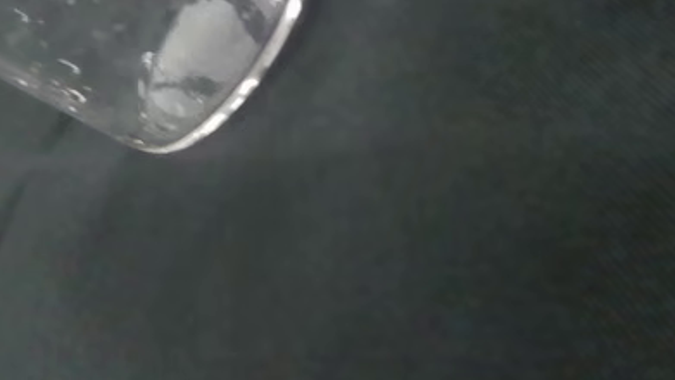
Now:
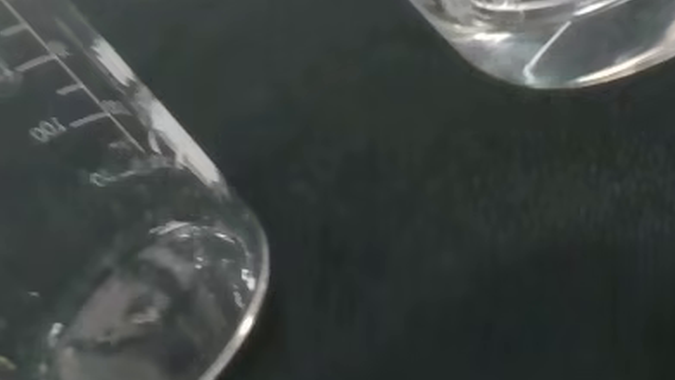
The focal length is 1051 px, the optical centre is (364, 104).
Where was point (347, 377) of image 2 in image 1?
[378, 26]
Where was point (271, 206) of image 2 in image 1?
out of view
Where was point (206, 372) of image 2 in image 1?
[263, 54]
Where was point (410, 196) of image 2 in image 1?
out of view
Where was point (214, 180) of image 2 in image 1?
out of view
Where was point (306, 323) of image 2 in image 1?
out of view
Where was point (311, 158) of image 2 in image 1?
out of view
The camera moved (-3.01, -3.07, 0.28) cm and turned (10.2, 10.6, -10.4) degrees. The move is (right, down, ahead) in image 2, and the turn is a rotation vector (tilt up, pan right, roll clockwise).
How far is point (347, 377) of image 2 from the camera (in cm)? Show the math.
In image 1: (378, 26)
Lens distortion: small
Corrected for the turn = (378, 26) rotated by (-10.2, -10.6, 10.4) degrees = (179, 199)
Shift in y = 199 − 377 = -178 px
Pixels from centre = 199 − 104 = 95 px
Depth = (focal length × move down − pixels from centre × move ahead) ÷ shift = (1051 × (-3.07) − 95 × 0.28) ÷ (-178) = (-3226.57 − 26.6) ÷ (-178) = -3253.17 ÷ (-178) = 18.3 cm
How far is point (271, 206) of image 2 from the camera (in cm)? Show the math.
In image 1: out of view, so can't triangulate
Estimated depth ≈ 23.4 cm
